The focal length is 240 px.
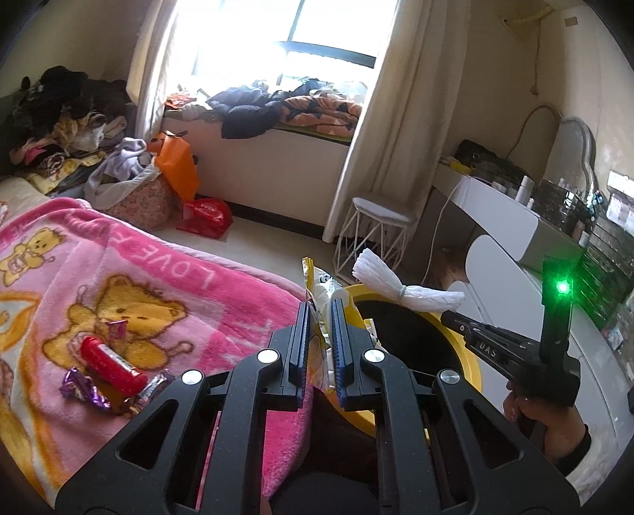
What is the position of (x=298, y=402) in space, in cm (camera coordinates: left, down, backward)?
(0.6, 4.8, -6.7)

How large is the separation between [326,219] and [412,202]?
55.0 centimetres

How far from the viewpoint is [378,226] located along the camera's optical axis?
3.544ft

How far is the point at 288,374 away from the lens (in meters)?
0.075

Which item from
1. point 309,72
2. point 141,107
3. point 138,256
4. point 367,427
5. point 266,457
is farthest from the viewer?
point 309,72

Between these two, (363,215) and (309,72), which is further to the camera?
(309,72)

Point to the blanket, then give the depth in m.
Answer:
(167, 285), 0.316 m

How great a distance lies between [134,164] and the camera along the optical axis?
1.021 m

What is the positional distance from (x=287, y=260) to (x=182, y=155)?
0.897 metres

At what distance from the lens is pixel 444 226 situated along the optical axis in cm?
133.0

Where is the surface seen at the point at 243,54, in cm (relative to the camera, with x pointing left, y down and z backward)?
(67.2, -179.7, -159.6)

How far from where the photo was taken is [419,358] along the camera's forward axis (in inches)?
14.85

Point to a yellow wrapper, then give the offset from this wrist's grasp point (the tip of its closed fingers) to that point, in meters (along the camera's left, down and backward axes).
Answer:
(323, 293), offset (-0.003, -0.013, 0.001)

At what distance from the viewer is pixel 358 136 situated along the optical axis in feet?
3.494

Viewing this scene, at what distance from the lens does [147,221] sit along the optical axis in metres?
1.168

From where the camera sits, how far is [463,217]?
1279 mm

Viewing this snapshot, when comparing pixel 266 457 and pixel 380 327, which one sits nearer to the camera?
pixel 266 457

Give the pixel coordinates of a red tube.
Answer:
(111, 362)

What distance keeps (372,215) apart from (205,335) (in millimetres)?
931

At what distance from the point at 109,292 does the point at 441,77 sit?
155.2cm
